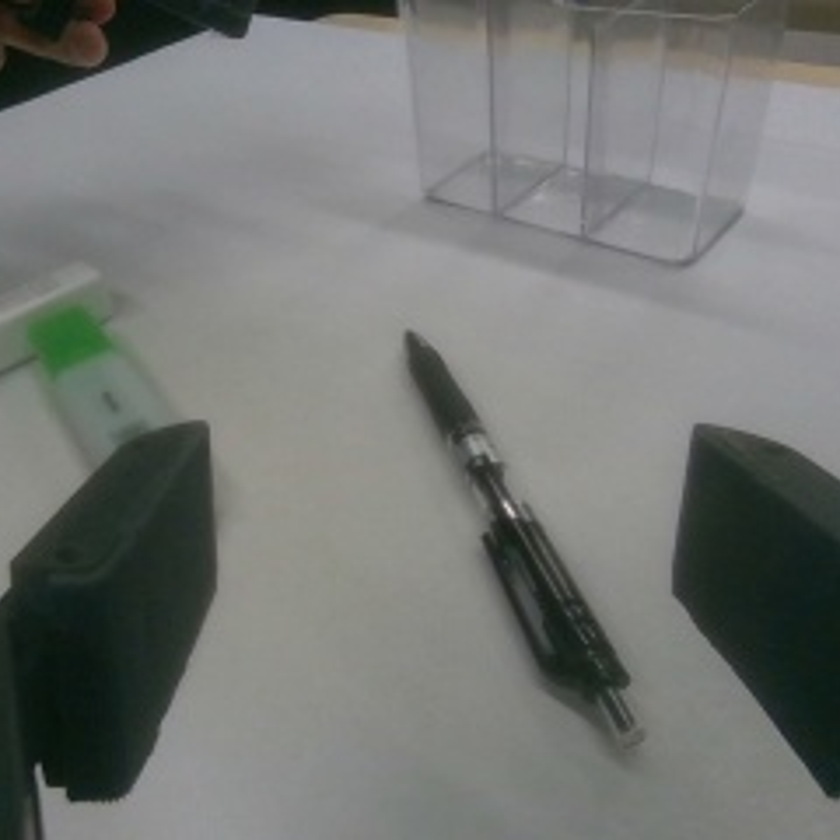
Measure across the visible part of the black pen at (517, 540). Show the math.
Actual size ≈ 1.4 cm
Edge pixels: (490, 556), (542, 527)
Apparent size = sqrt((542 - 490)^2 + (556 - 527)^2) = 60 px
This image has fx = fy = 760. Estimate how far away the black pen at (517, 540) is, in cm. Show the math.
Depth = focal length * actual size / apparent size = 760 * 1.4 / 60 = 17.7 cm
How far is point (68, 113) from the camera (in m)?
0.497
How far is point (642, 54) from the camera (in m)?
0.246
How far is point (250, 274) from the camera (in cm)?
31.4
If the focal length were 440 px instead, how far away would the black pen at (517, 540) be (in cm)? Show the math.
Depth = focal length * actual size / apparent size = 440 * 1.4 / 60 = 10.3 cm
